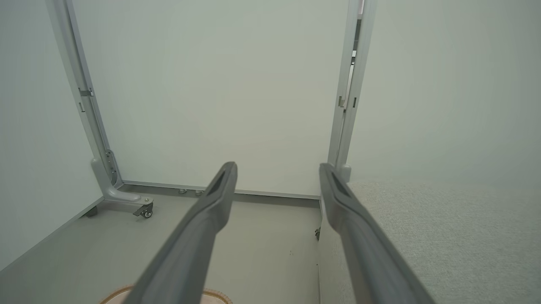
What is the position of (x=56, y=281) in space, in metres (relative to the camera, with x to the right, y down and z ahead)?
(-0.663, 0.408, 0.599)

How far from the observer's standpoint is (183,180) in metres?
0.947

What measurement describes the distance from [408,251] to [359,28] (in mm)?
655

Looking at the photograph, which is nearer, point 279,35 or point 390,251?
point 390,251

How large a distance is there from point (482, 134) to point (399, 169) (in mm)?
304

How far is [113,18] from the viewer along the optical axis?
0.703 metres

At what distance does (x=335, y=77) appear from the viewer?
0.711m

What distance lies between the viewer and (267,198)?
1.001 meters

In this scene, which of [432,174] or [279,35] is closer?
[279,35]

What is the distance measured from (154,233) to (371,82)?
3.187 ft

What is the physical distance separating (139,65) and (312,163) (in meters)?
0.760

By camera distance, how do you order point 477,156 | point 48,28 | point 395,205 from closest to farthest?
point 395,205 → point 48,28 → point 477,156

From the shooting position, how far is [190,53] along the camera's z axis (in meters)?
0.728

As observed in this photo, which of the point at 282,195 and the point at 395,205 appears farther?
the point at 282,195

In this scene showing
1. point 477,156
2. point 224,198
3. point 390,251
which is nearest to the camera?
point 390,251

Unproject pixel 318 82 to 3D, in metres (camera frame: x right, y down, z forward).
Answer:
(0.169, -0.241, 0.723)

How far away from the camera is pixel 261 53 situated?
2.318ft

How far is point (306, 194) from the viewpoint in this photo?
0.901 meters

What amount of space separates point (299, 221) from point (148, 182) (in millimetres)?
718

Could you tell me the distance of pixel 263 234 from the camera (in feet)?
2.612

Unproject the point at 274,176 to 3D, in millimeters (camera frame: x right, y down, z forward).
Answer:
(21, 110, 885)

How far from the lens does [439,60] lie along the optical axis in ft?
2.127

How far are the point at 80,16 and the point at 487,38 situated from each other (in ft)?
4.522
